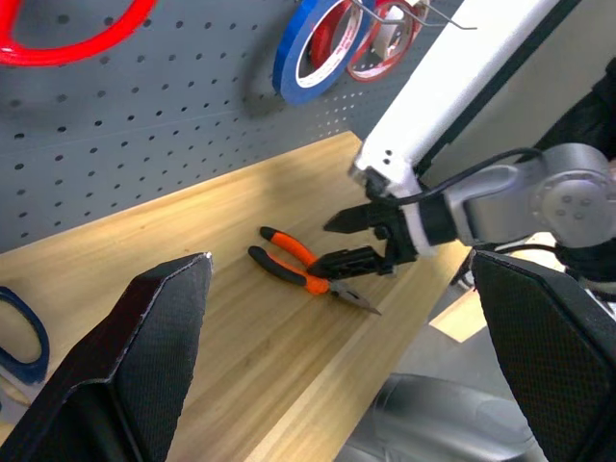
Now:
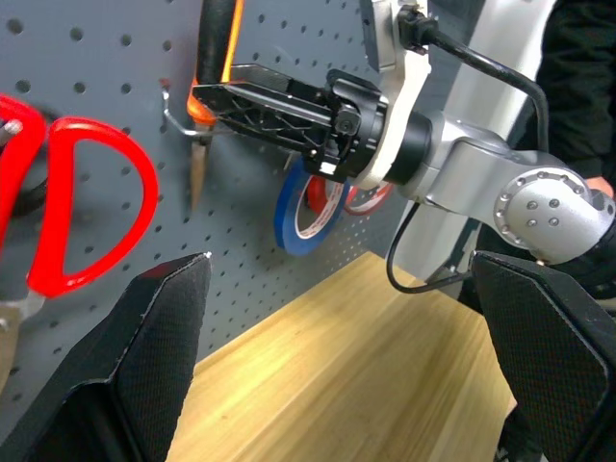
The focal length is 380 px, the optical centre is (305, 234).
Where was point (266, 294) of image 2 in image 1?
[242, 144]
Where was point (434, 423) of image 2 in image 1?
[376, 294]
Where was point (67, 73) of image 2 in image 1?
out of view
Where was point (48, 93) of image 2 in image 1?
out of view
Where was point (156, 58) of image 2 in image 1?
out of view
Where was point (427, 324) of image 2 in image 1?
hidden
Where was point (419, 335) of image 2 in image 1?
hidden
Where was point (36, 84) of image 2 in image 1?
out of view
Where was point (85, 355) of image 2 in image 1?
on the gripper
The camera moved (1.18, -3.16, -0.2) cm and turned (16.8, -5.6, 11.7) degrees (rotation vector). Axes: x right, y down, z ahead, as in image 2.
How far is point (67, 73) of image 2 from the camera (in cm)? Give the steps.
In image 1: out of view, so can't triangulate
Depth by eye: about 18.9 cm
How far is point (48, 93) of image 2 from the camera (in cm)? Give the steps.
In image 1: out of view, so can't triangulate
Depth by eye: about 18.6 cm
